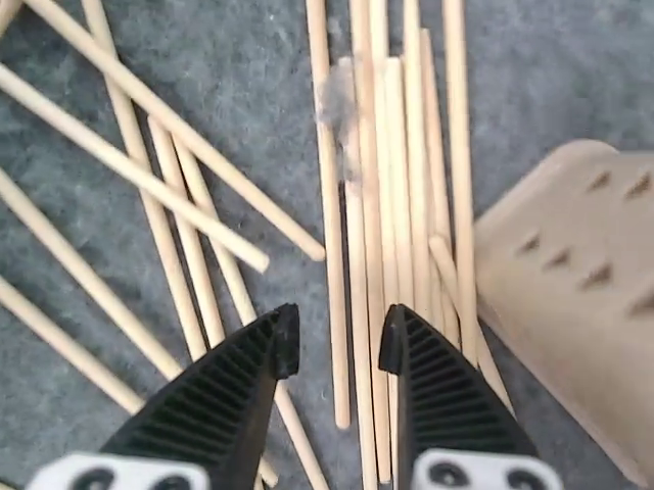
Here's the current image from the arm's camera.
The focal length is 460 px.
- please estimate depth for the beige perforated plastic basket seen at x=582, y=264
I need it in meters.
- about 0.112 m
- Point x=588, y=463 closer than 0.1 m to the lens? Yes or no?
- no
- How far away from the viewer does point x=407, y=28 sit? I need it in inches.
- about 5.8 in
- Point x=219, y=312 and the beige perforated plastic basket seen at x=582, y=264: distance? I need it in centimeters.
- about 11.6 cm
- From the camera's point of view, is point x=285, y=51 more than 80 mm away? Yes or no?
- yes
